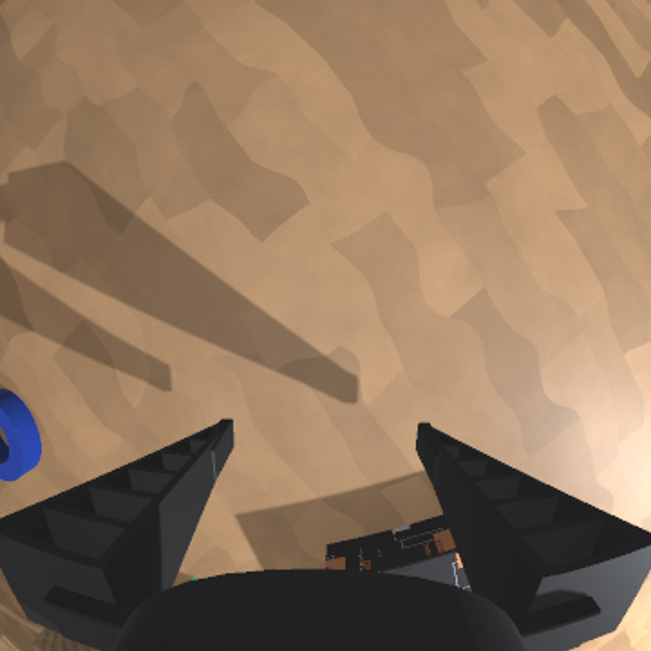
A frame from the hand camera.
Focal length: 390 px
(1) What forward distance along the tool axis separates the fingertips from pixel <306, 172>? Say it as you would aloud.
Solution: one inch
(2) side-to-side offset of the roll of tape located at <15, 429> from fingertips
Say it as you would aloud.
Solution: left seven inches
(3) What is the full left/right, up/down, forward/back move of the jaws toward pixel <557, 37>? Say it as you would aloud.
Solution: right five inches; up eight inches; forward one inch
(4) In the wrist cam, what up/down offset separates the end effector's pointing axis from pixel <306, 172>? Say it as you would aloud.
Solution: up four inches
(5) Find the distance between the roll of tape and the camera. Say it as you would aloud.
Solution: seven inches
